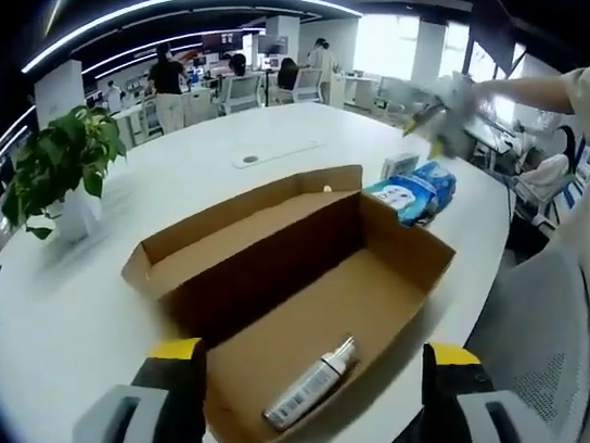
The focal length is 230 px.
Depth ordering question: the spot at x=166, y=363 in front of the brown cardboard shoe box at x=283, y=281 relative to the camera? Answer in JSON.
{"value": true}
Between the white spray bottle at x=309, y=383 and the spot at x=460, y=195, which is at greater depth? Answer in JSON.
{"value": "spot at x=460, y=195"}
What's the z-distance of the spot at x=343, y=93 from the camera (cm)? Answer in JSON.
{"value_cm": 371.9}
Give the range difference of the spot at x=183, y=109 relative to the spot at x=484, y=301. Report lengths in cm. Answer in JSON.
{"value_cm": 213.0}
How far is the spot at x=356, y=217 from me, looking through this camera (cm)? Answer in JSON.
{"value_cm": 31.8}
The spot at x=485, y=133 — depth (cm)? Answer in JSON.
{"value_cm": 77.0}
